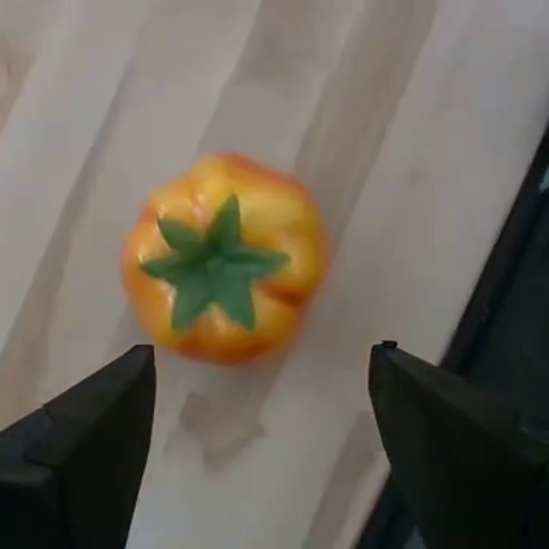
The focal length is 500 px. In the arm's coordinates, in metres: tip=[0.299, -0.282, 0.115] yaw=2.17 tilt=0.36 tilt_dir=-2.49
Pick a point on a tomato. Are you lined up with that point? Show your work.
Tomato: at (226, 249)
Where the gripper would land: (253, 338)
Gap right in the image ≈ -0.009 m
Gap up in the image ≈ 0.031 m
Image right, in the arm's axes = (cos(yaw), sin(yaw)) = (cos(2.17), sin(2.17)) = (-0.564, 0.826)
Image up, in the arm's axes = (-sin(yaw), cos(yaw)) = (-0.826, -0.564)
Move = gap right × image right + gap up × image up = -0.009 × (-0.564, 0.826) + 0.031 × (-0.826, -0.564) = (-0.021, -0.025) m
Goal = tip + move = (0.299, -0.282) + (-0.021, -0.025) = (0.278, -0.307) m
Length of the move = √((-0.021)² + (-0.025)²) = 0.033 m
Lined up (within 0.02 m)? 0.033 ≥ 0.02, so no
